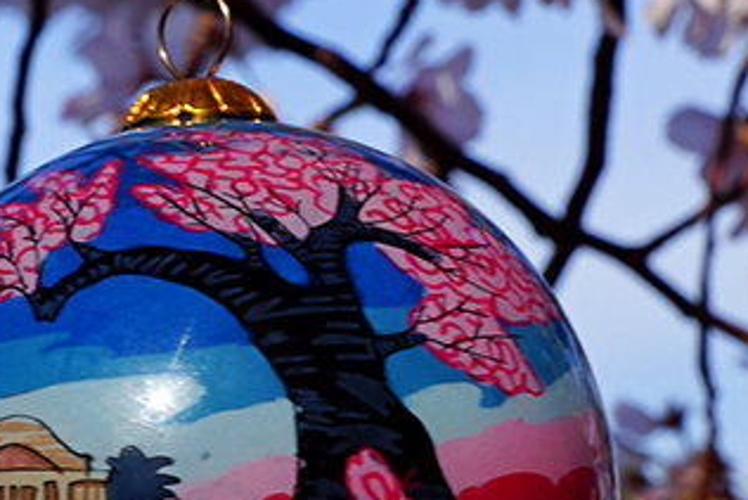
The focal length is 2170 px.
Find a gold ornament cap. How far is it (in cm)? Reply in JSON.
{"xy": [197, 103], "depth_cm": 21.9}
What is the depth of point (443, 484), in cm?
19.0
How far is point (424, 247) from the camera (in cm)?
20.0
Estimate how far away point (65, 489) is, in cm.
18.6
